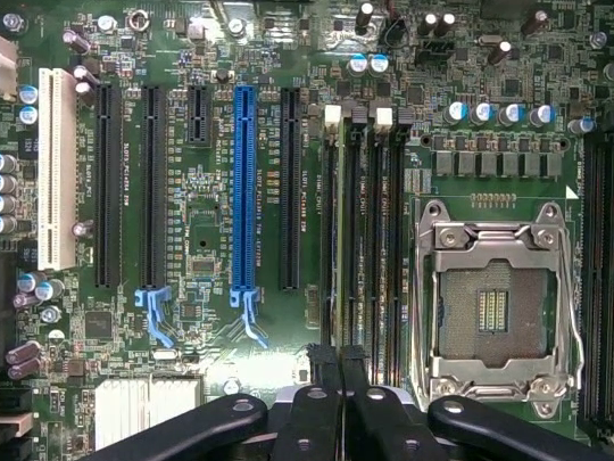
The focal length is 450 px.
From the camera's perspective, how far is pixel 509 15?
201 millimetres

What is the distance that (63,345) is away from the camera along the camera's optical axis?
0.209 metres

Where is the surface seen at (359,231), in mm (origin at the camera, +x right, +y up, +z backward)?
(25, 0, -207)

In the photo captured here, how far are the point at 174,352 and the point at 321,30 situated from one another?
164 millimetres

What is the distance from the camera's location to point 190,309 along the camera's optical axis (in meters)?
0.209

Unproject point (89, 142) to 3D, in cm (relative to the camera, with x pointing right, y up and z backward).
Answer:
(-10.0, 4.0, -20.5)

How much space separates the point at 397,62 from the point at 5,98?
180mm

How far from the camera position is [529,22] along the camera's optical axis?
20.1cm

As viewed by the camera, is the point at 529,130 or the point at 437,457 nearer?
the point at 437,457

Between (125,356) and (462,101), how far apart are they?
19.7 centimetres

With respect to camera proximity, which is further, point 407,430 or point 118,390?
point 118,390

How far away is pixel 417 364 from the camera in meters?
0.210

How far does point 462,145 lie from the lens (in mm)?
207

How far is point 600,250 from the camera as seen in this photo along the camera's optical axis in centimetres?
20.9

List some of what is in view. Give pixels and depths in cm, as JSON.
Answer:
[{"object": "empty processor socket", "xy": [490, 306], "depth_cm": 20.8}, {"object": "green motherboard", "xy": [206, 238], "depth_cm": 20.8}]

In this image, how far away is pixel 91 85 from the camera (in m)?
0.198

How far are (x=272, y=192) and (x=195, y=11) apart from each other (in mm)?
91
